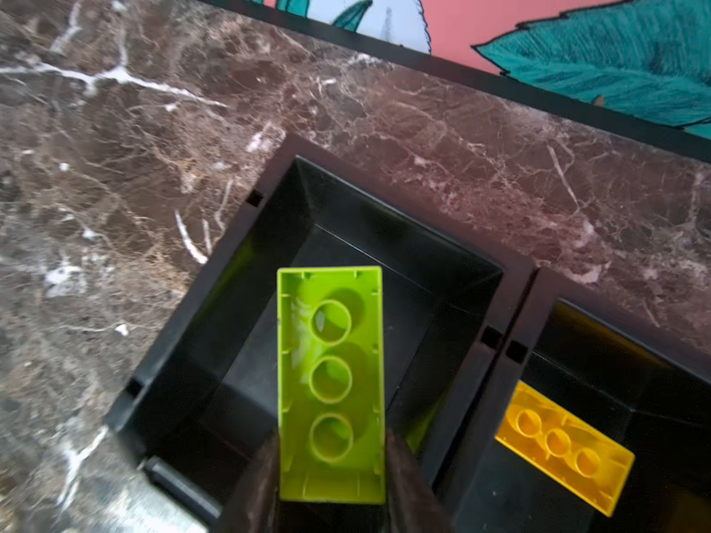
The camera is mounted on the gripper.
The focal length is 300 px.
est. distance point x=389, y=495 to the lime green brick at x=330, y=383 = 1.2 inches.
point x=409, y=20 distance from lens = 9.9 inches.
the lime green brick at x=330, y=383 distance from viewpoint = 3.4 inches.
